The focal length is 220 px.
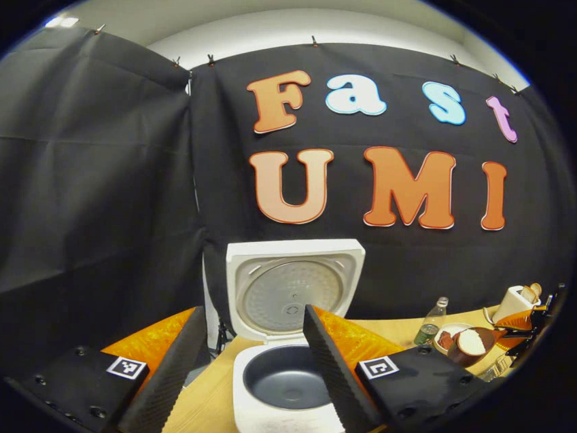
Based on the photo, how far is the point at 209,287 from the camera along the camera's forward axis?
101.4cm

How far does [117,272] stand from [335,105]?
3.300ft

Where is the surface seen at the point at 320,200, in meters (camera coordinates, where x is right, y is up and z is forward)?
(0.117, 0.067, 0.782)

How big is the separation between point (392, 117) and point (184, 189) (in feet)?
3.002

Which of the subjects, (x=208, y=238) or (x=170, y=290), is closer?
(x=170, y=290)

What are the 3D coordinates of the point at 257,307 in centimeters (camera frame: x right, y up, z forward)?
(-5.1, -18.9, 36.2)

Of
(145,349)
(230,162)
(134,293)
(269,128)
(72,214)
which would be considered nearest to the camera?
(145,349)

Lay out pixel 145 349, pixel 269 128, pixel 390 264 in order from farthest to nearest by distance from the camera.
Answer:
pixel 269 128 > pixel 390 264 > pixel 145 349

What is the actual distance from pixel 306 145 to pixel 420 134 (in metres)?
0.439

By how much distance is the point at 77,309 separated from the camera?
0.318m

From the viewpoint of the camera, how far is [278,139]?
81.4 cm

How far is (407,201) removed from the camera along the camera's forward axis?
0.667m

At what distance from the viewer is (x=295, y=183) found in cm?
81.5

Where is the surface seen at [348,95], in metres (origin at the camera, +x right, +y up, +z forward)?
(0.248, 0.518, 0.690)

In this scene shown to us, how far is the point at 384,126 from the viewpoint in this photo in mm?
662

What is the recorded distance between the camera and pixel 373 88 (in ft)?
2.137

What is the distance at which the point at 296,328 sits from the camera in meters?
0.398

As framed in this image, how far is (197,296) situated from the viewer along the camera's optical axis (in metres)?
0.928

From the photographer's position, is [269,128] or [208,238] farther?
[208,238]

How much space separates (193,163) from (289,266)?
84.4 centimetres

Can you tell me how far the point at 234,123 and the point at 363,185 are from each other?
2.090 feet

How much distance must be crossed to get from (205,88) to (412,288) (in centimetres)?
140.4

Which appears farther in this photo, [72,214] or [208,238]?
[208,238]
